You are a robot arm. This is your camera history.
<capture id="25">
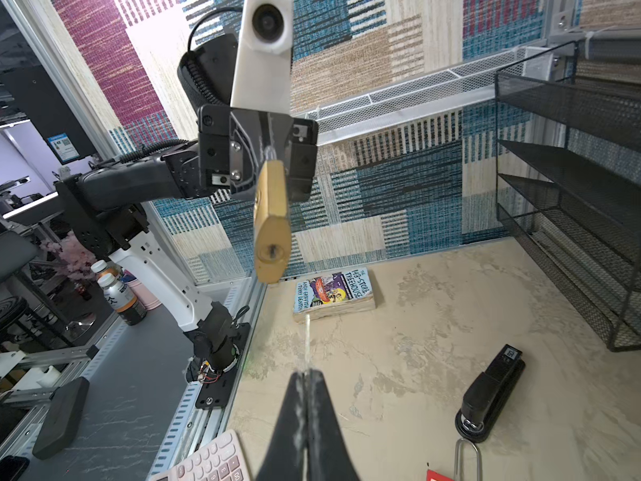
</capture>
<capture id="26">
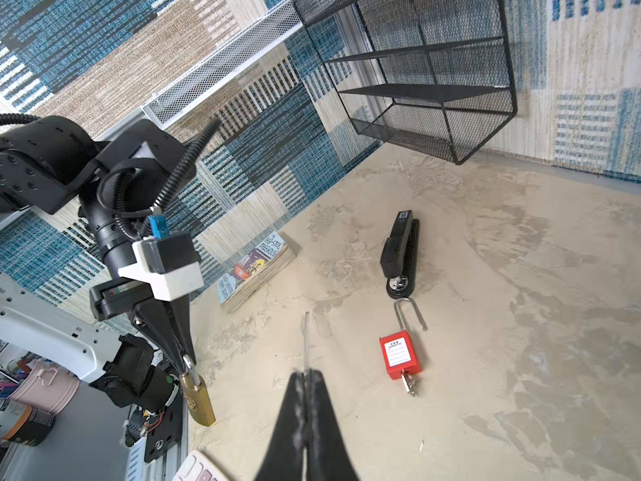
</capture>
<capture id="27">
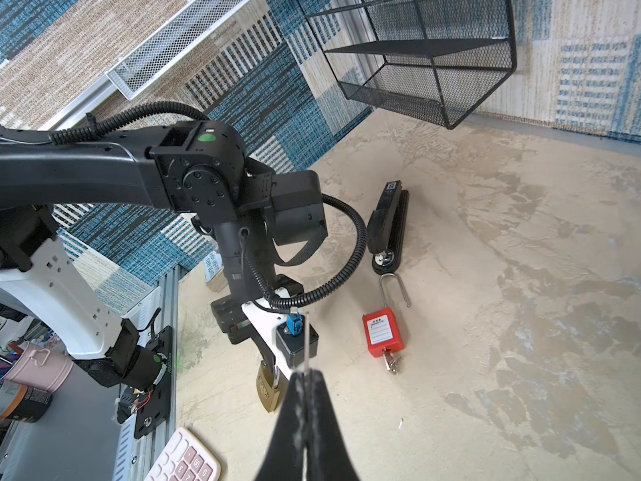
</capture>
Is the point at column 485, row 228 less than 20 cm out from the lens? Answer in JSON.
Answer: {"estimate": false}
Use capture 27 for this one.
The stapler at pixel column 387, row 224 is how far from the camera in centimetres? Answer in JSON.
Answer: {"estimate_cm": 39.1}
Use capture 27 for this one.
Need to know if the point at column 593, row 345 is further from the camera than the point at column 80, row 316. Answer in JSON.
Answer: {"estimate": false}
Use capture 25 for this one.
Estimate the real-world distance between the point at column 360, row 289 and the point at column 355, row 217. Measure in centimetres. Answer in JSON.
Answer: {"estimate_cm": 20.7}
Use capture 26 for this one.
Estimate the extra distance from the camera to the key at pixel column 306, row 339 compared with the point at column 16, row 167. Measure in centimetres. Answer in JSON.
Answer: {"estimate_cm": 24.0}
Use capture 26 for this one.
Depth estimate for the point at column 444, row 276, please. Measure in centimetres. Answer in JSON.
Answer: {"estimate_cm": 41.2}
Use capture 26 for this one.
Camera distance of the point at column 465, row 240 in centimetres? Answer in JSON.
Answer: {"estimate_cm": 43.6}
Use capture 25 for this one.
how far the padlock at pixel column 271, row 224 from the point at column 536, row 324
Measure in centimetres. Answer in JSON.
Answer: {"estimate_cm": 59.1}
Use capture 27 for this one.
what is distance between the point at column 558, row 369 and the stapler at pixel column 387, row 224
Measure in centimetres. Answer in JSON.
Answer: {"estimate_cm": 22.1}
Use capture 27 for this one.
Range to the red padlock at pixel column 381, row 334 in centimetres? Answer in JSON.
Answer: {"estimate_cm": 33.0}
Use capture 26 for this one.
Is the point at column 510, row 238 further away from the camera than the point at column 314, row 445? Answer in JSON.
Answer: {"estimate": true}
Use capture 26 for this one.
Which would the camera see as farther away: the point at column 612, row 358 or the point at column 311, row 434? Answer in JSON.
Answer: {"estimate": "point at column 612, row 358"}
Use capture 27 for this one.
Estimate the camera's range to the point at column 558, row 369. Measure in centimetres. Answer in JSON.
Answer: {"estimate_cm": 25.6}
